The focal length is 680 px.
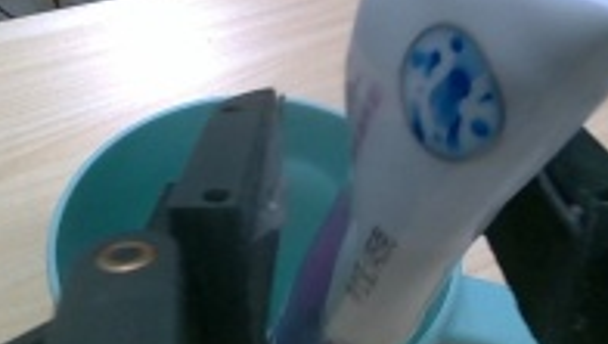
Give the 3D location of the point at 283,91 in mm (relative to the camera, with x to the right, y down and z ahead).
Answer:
(-10, -41, 336)

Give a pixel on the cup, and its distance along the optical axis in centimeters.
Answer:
(79, 202), 15.2 centimeters

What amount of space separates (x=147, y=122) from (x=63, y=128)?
0.155 metres

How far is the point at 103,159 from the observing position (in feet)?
0.525

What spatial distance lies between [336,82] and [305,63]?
21mm

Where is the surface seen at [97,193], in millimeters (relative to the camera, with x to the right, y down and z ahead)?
(-48, 5, 159)

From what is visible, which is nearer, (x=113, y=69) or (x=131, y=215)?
(x=131, y=215)

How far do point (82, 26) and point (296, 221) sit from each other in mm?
219

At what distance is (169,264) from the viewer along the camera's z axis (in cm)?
6.9

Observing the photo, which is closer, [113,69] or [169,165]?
[169,165]

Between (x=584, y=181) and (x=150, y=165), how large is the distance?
4.74 inches

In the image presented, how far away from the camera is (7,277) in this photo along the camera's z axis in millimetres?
249

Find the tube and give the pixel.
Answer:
(466, 88)

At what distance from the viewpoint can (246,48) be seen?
0.360 metres

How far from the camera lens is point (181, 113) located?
0.566 feet

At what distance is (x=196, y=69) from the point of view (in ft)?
1.122

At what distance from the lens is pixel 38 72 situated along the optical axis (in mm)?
330

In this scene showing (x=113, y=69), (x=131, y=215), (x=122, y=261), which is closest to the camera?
(x=122, y=261)

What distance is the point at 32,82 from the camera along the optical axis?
32.5 cm
